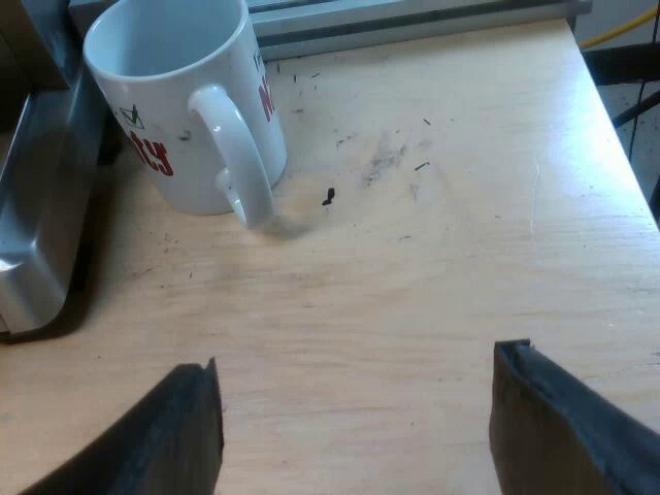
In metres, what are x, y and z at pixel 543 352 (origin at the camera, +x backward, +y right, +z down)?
(-0.283, 0.091, 0.042)

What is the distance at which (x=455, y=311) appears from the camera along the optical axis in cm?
30.1

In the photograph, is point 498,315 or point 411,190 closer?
point 498,315

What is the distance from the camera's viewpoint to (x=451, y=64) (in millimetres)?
413

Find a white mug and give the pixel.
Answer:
(175,102)

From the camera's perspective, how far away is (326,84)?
41.8 centimetres

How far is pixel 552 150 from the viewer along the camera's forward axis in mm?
357

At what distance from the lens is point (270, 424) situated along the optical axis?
280 mm

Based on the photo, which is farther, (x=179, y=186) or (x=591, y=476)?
(x=179, y=186)

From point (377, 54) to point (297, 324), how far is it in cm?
21.4

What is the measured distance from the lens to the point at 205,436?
10.8 centimetres

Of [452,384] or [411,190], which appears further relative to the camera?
[411,190]

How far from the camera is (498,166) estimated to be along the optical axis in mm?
354

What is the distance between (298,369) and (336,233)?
0.08 metres

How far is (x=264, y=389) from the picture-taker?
0.953 ft

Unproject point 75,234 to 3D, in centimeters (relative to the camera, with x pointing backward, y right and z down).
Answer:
(-33.2, -13.8, -1.3)

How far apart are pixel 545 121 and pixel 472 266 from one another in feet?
0.37

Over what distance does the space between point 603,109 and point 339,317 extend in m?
0.20
